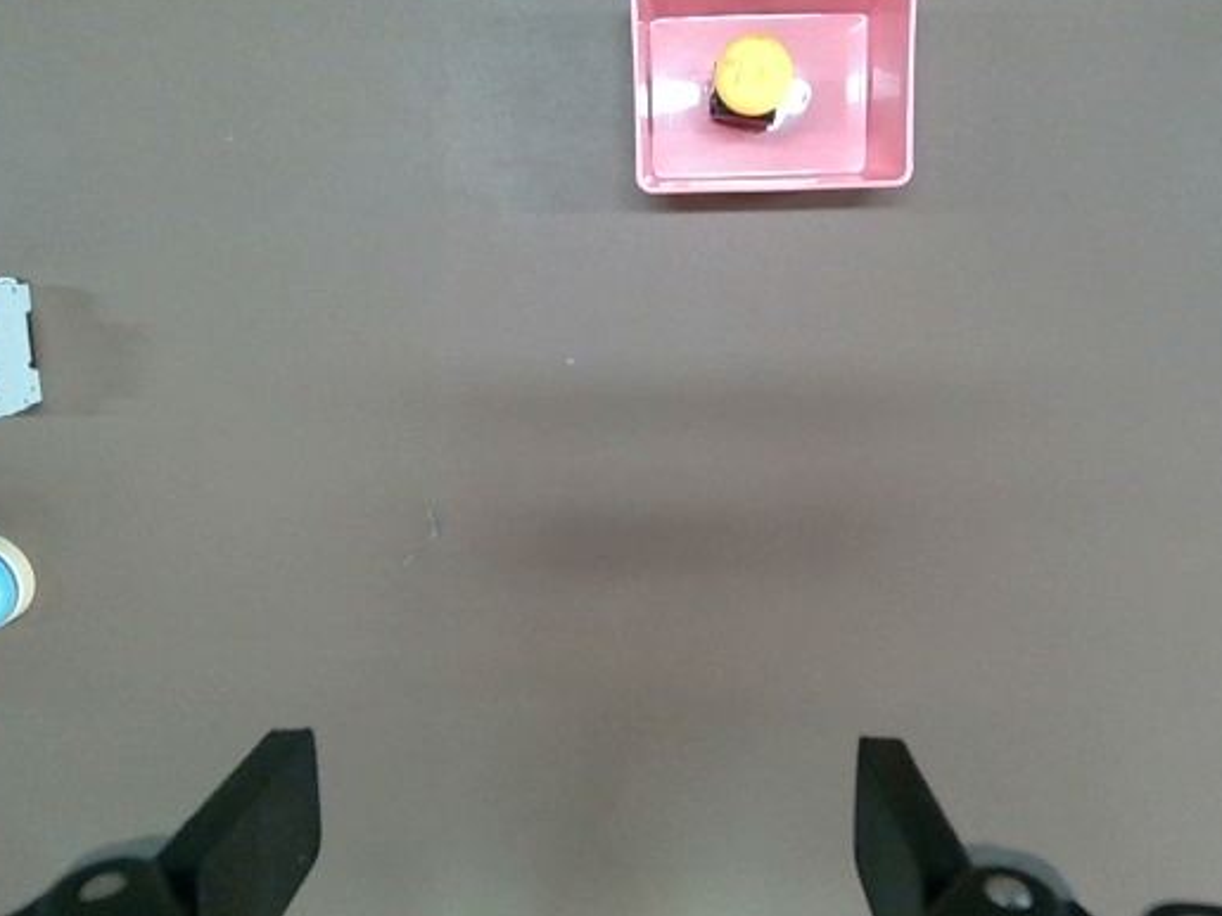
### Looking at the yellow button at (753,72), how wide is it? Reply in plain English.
Something like 3.9 cm.

